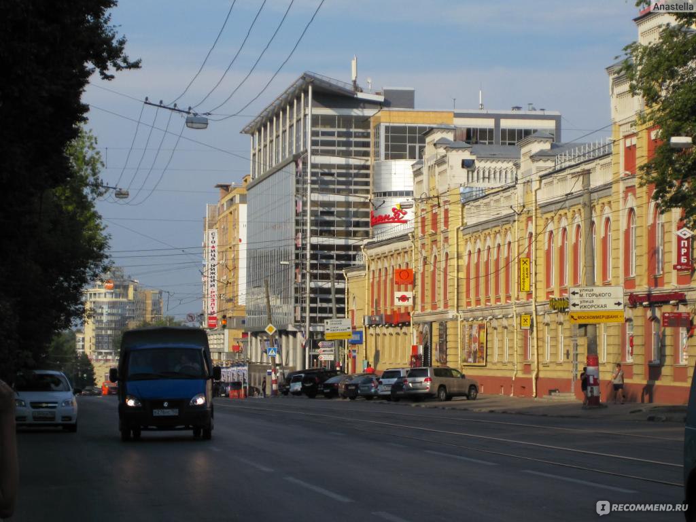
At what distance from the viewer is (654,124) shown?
32469 millimetres

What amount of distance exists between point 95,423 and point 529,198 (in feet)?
98.7

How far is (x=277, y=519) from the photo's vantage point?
11688mm

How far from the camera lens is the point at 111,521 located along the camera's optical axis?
38.9 ft

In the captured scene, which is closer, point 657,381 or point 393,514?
point 393,514

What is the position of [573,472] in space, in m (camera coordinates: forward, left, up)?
(16.38, -3.14, -2.94)

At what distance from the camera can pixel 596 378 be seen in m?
41.1

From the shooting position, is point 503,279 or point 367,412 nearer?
point 367,412

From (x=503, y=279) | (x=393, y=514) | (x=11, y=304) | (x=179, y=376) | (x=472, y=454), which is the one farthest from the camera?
(x=503, y=279)

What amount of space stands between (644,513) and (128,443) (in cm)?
1459

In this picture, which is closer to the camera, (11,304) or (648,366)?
(11,304)

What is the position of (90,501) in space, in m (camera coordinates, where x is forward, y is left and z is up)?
(13.78, 3.03, -2.82)

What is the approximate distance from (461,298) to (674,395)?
96.2 ft

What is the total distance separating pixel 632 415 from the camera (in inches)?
1454

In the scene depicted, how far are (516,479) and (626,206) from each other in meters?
33.6

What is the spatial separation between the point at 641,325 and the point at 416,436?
74.0 ft

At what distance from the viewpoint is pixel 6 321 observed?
2802cm

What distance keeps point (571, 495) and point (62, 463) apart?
937cm

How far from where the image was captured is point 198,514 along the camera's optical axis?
478 inches

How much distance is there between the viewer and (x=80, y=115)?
22.8 meters

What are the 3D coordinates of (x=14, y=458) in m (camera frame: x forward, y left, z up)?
(5.36, 1.52, -0.90)

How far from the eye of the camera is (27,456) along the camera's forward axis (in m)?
21.1

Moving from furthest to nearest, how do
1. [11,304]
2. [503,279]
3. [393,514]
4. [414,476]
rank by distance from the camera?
[503,279] > [11,304] > [414,476] > [393,514]
